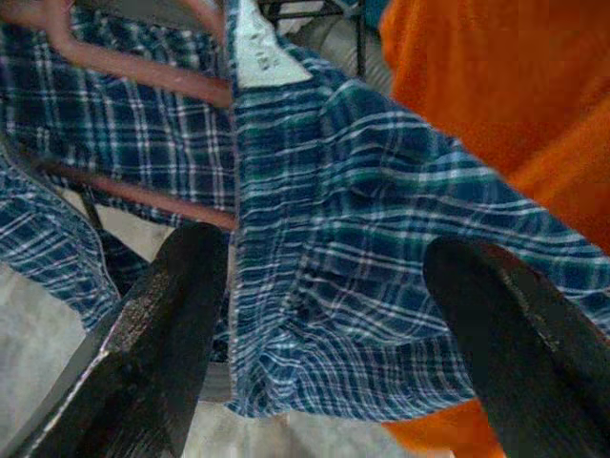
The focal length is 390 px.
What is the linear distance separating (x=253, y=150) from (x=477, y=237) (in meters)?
0.071

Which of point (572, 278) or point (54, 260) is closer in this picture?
point (572, 278)

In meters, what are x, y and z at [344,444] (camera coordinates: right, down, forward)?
(0.066, 0.387, 0.696)

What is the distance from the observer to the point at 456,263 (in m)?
0.090

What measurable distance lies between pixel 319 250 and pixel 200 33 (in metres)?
0.074

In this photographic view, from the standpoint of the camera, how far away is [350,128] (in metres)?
0.100

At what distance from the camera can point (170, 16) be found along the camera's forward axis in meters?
0.120

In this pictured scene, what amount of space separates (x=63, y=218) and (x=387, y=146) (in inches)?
5.76

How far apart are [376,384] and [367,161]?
0.324ft

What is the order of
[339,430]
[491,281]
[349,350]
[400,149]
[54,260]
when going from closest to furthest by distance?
1. [491,281]
2. [400,149]
3. [349,350]
4. [54,260]
5. [339,430]

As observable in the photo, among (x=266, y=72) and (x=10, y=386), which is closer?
(x=266, y=72)

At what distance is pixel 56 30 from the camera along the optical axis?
117 mm

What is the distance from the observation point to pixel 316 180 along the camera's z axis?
0.352 feet

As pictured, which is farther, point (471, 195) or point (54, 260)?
point (54, 260)

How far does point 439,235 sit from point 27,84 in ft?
0.535

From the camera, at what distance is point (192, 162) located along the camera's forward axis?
0.144m

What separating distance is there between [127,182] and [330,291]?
91 millimetres

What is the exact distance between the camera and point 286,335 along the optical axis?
0.153 metres

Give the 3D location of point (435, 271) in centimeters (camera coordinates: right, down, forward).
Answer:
(3.2, 1.1, 9.8)

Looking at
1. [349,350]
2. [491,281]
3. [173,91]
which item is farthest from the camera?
[349,350]

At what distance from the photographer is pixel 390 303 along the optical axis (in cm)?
12.9

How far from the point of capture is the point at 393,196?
110 millimetres

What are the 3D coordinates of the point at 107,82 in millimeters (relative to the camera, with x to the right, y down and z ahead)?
(-72, -53, 138)
